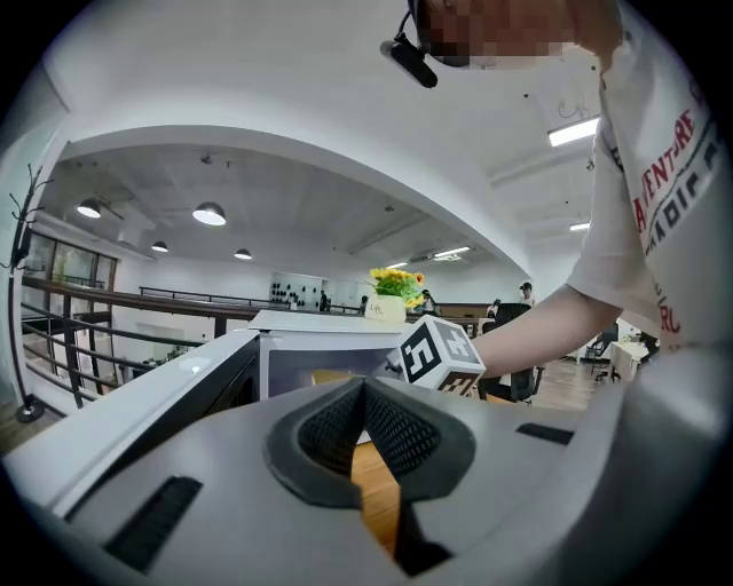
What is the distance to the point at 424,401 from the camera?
0.237ft

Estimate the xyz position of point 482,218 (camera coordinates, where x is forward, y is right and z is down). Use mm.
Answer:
(2084, 1683, -1075)

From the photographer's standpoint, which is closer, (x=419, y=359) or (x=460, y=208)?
(x=419, y=359)

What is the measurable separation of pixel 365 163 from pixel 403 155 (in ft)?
1.638

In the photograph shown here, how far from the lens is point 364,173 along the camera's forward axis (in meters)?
1.226

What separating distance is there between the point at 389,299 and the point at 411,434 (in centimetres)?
41.4

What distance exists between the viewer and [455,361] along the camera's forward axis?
14.0 cm

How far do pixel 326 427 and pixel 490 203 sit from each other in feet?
11.198

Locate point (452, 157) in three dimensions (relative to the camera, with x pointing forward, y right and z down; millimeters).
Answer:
(1779, 1151, -1783)

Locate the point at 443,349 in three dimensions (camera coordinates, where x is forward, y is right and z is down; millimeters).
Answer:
(147, 72, 52)

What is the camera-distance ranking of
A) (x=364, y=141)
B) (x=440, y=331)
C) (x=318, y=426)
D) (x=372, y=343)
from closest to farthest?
(x=318, y=426) → (x=440, y=331) → (x=372, y=343) → (x=364, y=141)

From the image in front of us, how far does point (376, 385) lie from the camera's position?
3.79 inches

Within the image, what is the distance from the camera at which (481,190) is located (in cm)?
214.0

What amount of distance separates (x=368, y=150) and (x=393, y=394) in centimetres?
161.4

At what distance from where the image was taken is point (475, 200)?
79.07 inches

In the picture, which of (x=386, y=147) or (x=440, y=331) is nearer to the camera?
(x=440, y=331)

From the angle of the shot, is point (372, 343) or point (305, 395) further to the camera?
point (372, 343)

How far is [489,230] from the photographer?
218.1 cm

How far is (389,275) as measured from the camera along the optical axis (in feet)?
1.609

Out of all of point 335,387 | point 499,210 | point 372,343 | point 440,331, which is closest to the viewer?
point 335,387

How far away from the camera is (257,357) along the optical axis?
0.184 metres

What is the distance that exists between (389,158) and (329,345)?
1.626 m

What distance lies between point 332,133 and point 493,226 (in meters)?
2.595
